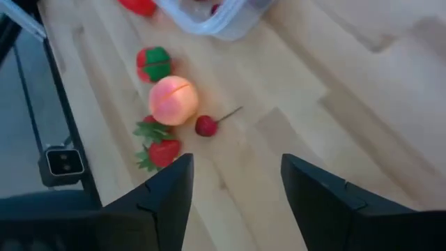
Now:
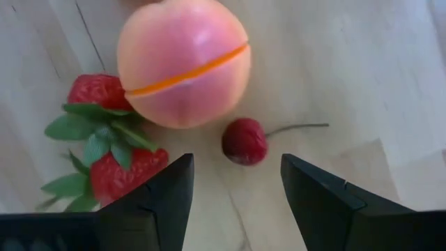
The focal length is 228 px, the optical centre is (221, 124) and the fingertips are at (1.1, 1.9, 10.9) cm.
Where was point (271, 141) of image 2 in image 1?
[223, 124]
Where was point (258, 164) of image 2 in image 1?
[214, 135]
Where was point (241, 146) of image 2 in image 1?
[202, 129]
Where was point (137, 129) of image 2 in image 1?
[163, 129]
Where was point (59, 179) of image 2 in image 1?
[140, 152]
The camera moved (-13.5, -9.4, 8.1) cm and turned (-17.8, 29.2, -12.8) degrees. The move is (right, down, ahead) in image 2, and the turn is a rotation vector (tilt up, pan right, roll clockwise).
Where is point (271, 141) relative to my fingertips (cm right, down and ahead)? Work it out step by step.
In image 1: (223, 124)
Lens distortion: small
With the camera's turn undone = (223, 124) rotated by (17.8, -29.2, 12.8) degrees = (102, 30)
Parallax in x = 102 - 271 = -169 px
Pixels from centre = 102 - 221 = -119 px
Depth = (focal length × move right - pixels from centre × move ahead) / parallax = (228 × (-13.5) - (-119) × 8.1) / (-169) = (-3078 - (-963.9)) / (-169) = -2114.1 / (-169) = 12.5 cm
Right of the camera = (x - centre x) × depth / focal length = (271 - 221) × 12.5 / 228 = 2.7 cm
Down from the camera = (y - centre y) × depth / focal length = (141 - 124) × 12.5 / 228 = 0.9 cm
From the fingertips = (right, down, depth) - fingertips = (2.7, 0.9, 12.5) - (1.1, 1.9, 10.9) = (1.6, -1.0, 1.6) cm
Is that point where the fingertips would close? no
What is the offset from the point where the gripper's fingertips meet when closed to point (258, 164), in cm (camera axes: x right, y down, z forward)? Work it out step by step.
In image 1: (214, 135)
Lens distortion: small
With the camera's turn undone = (214, 135) rotated by (17.8, -29.2, 12.8) degrees = (88, 40)
Parallax in x = 88 - 258 = -170 px
Pixels from centre = 88 - 221 = -133 px
Depth = (focal length × move right - pixels from centre × move ahead) / parallax = (228 × (-13.5) - (-133) × 8.1) / (-170) = (-3078 - (-1077.3)) / (-170) = -2000.7 / (-170) = 11.8 cm
Right of the camera = (x - centre x) × depth / focal length = (258 - 221) × 11.8 / 228 = 1.9 cm
Down from the camera = (y - centre y) × depth / focal length = (164 - 124) × 11.8 / 228 = 2.1 cm
From the fingertips = (right, down, depth) - fingertips = (1.9, 2.1, 11.8) - (1.1, 1.9, 10.9) = (0.8, 0.2, 0.9) cm
Is that point where the fingertips would close? maybe
